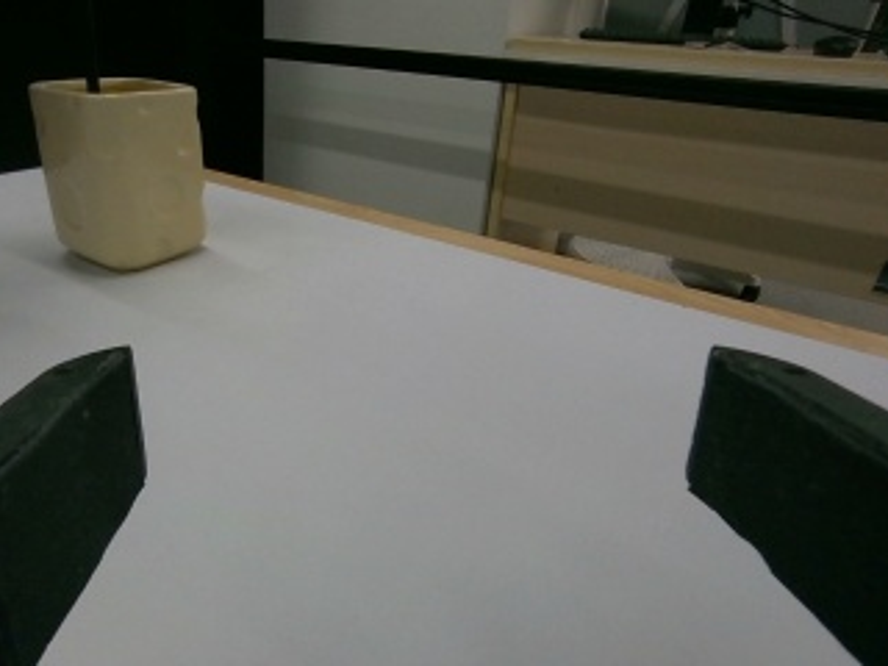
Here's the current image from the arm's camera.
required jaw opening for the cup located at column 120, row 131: 0.097 m.
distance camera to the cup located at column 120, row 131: 0.349 m.
